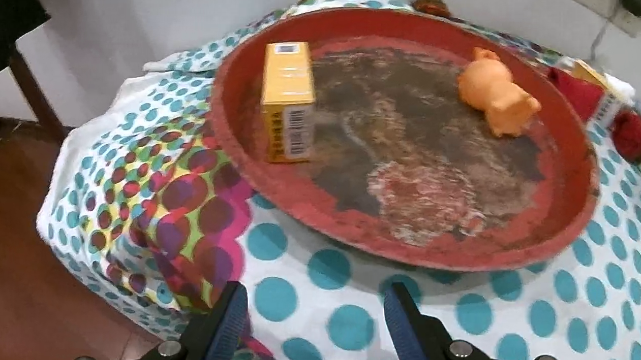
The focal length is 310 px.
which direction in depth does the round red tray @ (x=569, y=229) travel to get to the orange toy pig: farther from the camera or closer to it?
farther
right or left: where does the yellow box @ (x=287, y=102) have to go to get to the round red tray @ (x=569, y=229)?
right
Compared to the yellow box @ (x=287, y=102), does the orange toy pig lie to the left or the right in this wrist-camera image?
right
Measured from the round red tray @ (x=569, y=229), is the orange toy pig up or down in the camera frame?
up
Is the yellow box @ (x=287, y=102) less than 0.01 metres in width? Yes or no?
No
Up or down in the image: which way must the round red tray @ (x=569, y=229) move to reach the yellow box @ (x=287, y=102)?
up
